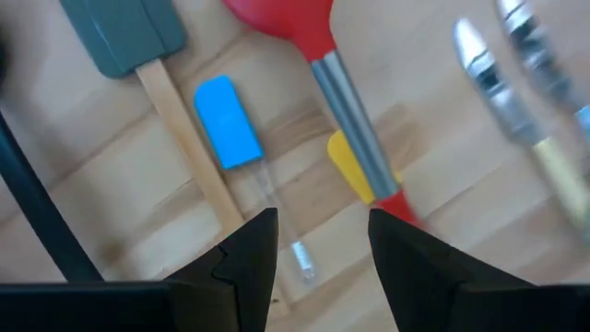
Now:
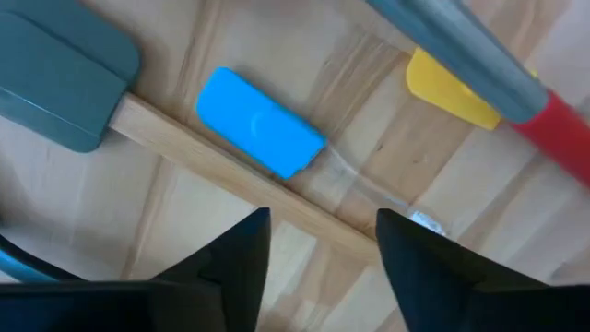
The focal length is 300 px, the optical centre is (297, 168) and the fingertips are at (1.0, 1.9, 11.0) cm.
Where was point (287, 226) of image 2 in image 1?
[207, 206]
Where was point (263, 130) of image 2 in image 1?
[229, 126]
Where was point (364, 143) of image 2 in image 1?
[286, 172]
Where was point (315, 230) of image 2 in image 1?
[225, 220]
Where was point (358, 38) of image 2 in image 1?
[311, 106]
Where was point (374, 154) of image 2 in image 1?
[290, 183]
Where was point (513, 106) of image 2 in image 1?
[377, 185]
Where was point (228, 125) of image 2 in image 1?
[209, 111]
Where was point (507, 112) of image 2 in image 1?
[376, 193]
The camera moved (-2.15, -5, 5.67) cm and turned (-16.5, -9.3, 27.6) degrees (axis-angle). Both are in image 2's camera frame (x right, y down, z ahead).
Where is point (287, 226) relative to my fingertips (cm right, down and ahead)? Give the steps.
In image 1: (207, 206)
Lens distortion: small
Without the rotation = (207, 206) rotated by (16.5, 9.3, -27.6) degrees = (264, 147)
Parallax in y = 147 - 226 = -79 px
Pixels from centre = 147 - 168 = -21 px
Depth = (focal length × move down - pixels from centre × move ahead) / parallax = (300 × (-5) - (-21) × 5.67) / (-79) = (-1500 - (-119.07)) / (-79) = -1380.93 / (-79) = 17.5 cm
Right of the camera = (x - centre x) × depth / focal length = (287 - 297) × 17.5 / 300 = -0.6 cm
Down from the camera = (y - centre y) × depth / focal length = (226 - 168) × 17.5 / 300 = 3.4 cm
From the fingertips = (right, down, depth) - fingertips = (-0.6, 3.4, 17.5) - (1.0, 1.9, 11.0) = (-1.6, 1.5, 6.5) cm
Would the fingertips close on that exact spot? no
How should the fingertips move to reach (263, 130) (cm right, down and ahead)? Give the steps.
In image 1: (229, 126)
Lens distortion: small
Without the rotation = (229, 126) rotated by (16.5, 9.3, -27.6) degrees = (241, 65)
Parallax in y = 65 - 130 = -65 px
Pixels from centre = 65 - 168 = -103 px
Depth = (focal length × move down - pixels from centre × move ahead) / parallax = (300 × (-5) - (-103) × 5.67) / (-65) = (-1500 - (-584.01)) / (-65) = -915.99 / (-65) = 14.1 cm
Right of the camera = (x - centre x) × depth / focal length = (263 - 297) × 14.1 / 300 = -1.6 cm
Down from the camera = (y - centre y) × depth / focal length = (130 - 168) × 14.1 / 300 = -1.8 cm
From the fingertips = (right, down, depth) - fingertips = (-1.6, -1.8, 14.1) - (1.0, 1.9, 11.0) = (-2.6, -3.7, 3.1) cm
Would the fingertips close on that exact spot? no
